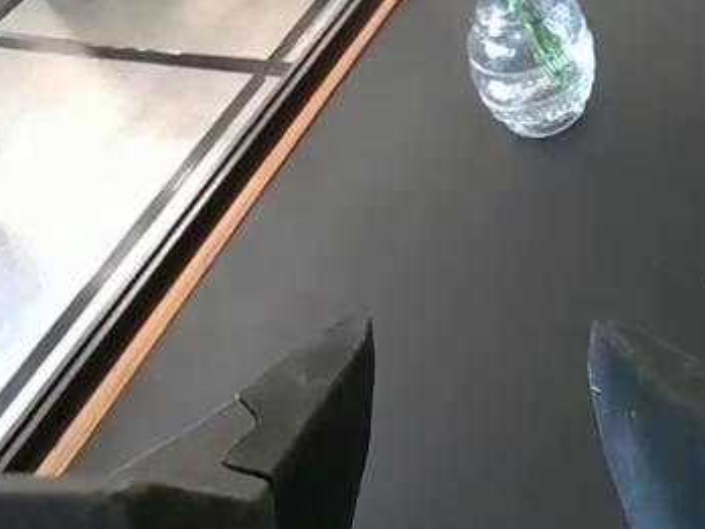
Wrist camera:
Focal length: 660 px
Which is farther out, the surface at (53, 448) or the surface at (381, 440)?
surface at (53, 448)
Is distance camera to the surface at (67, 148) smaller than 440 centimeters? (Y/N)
Y
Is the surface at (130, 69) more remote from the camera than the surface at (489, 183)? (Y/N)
Y
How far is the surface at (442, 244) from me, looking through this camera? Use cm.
38
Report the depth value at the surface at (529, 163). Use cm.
39
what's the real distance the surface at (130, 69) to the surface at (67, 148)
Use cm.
42
